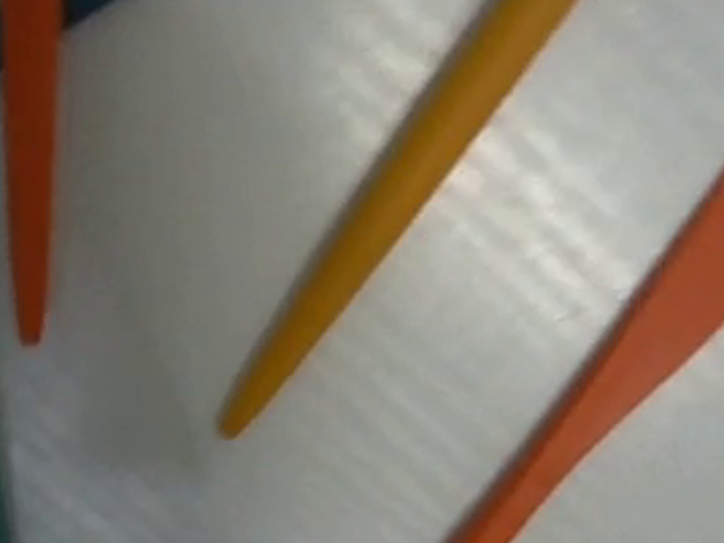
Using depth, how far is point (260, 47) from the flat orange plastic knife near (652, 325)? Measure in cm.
roughly 7.2 centimetres
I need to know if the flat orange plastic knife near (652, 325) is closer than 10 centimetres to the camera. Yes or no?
no
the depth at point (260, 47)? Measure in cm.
roughly 15.5 centimetres
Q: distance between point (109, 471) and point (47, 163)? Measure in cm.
roughly 5.0 centimetres
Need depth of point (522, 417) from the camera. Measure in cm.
roughly 17.2 centimetres
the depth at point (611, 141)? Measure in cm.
roughly 16.4 centimetres
